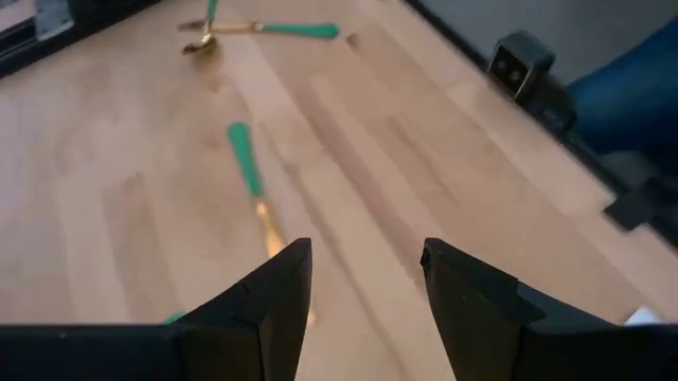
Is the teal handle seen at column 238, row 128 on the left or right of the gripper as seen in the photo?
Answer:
left
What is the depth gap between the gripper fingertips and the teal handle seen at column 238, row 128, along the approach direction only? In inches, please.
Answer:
10.9
